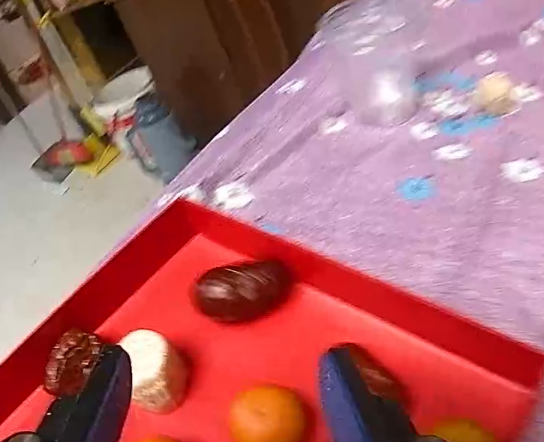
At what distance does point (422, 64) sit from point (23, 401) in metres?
0.42

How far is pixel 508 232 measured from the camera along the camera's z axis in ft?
0.81

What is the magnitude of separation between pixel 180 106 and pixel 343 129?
1.49m

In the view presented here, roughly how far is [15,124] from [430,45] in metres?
3.39

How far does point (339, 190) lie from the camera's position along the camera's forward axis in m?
0.31

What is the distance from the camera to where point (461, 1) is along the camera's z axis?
48.3 cm

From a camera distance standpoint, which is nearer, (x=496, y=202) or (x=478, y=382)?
(x=478, y=382)

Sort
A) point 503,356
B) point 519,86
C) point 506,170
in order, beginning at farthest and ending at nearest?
point 519,86
point 506,170
point 503,356

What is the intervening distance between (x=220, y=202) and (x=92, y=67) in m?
1.88

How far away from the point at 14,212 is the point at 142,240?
7.021 feet

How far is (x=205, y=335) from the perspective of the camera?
0.810 ft

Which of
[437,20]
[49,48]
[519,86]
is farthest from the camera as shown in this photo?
[49,48]

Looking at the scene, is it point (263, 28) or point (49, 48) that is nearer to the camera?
point (263, 28)

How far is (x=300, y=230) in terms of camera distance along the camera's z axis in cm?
29.8

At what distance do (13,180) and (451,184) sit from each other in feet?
8.43

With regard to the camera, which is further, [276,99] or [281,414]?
[276,99]

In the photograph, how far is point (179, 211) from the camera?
29.2 cm

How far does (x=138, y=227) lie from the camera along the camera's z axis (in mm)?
343

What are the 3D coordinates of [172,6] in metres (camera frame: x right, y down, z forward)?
(-0.308, -0.705, 1.367)

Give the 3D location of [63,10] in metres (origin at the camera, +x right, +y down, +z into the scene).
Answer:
(-0.832, -0.876, 1.612)

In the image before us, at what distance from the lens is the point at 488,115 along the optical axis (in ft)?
1.08

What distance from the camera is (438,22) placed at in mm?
459

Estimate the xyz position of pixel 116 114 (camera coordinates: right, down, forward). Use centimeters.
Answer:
(-61.8, -43.5, 175.0)
